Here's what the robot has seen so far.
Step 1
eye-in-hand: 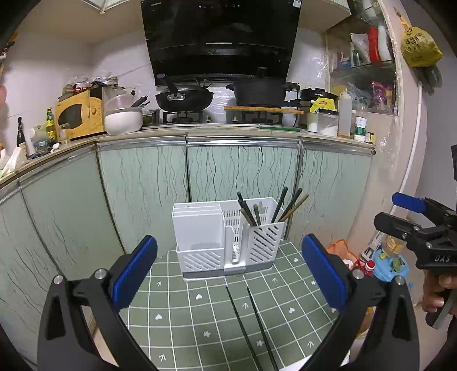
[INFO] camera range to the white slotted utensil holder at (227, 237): 0.36 m
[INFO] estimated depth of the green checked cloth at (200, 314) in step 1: 0.31 m
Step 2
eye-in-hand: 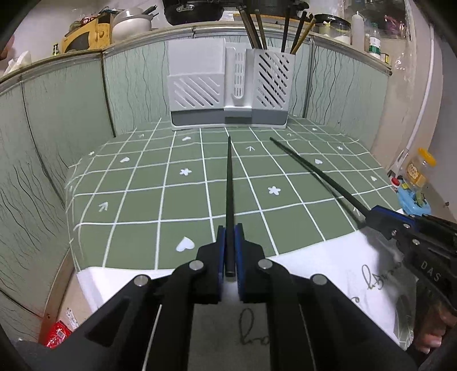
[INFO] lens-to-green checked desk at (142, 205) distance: 0.17 m
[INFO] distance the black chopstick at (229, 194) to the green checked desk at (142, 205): 0.09 m
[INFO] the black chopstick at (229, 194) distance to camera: 0.17 m
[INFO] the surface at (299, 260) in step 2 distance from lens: 0.13 m
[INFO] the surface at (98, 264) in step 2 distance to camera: 0.11 m
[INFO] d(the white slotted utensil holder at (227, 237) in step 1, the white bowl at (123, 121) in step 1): 0.63 m
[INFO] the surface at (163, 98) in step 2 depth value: 0.64 m
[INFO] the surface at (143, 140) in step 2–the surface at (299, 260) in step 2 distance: 0.31 m
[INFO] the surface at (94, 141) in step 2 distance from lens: 0.60 m
